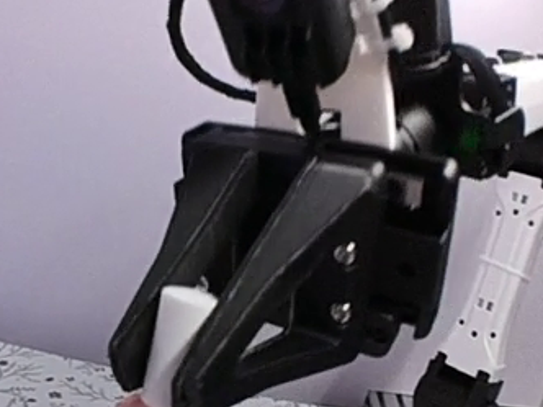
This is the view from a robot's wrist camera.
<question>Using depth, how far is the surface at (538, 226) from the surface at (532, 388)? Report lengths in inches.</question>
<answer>14.9in</answer>
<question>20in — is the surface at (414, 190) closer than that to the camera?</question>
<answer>Yes</answer>
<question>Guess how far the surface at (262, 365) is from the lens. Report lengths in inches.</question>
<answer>6.1in</answer>
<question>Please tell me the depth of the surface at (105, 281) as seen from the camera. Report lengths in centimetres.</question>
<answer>73.6cm</answer>
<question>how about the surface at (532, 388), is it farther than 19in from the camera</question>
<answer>Yes</answer>
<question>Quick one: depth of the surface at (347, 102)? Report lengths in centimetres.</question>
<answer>17.9cm</answer>
